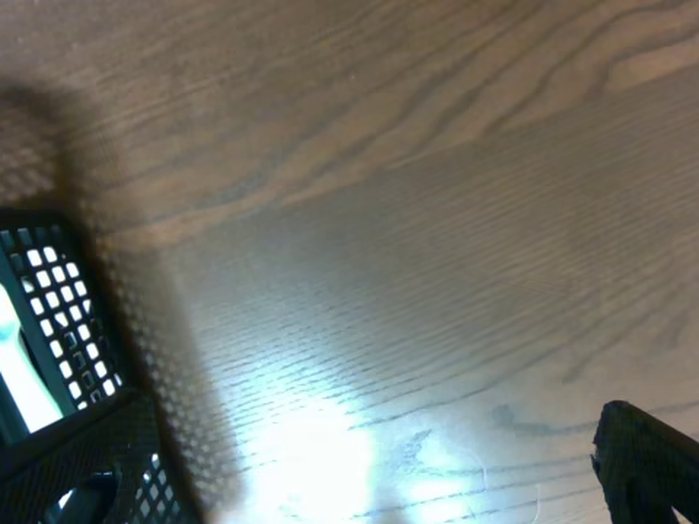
Is point (54, 447) nearer to the camera than point (273, 112), or the other way round?
Answer: Pretty sure it's point (54, 447).
I'm checking: point (200, 85) further than 6 in from the camera? Reply YES or NO.
Answer: YES
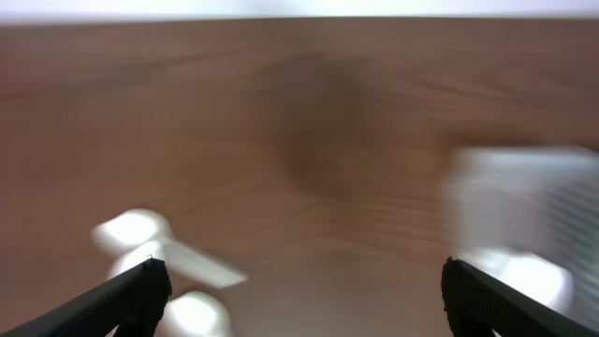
Is point (143, 265) nearer to the camera than point (160, 216), or the other way round?
Answer: Pretty sure it's point (143, 265).
I'm checking: point (526, 53) further than 7 in from the camera? Reply YES or NO.
Answer: YES
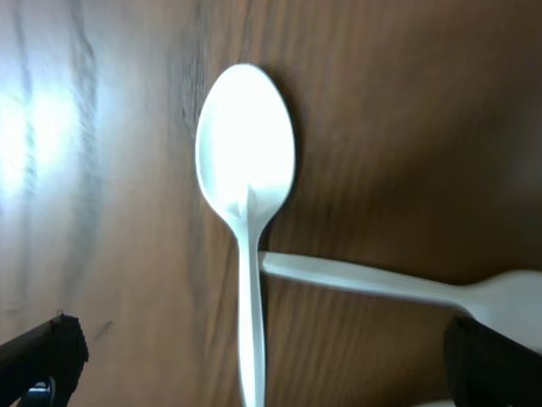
Is point (64, 249) nearer to the camera than point (135, 23), or the other way round?
Answer: Pretty sure it's point (135, 23).
I'm checking: point (369, 304) further than 4.1 in from the camera? Reply YES or NO.
Answer: YES
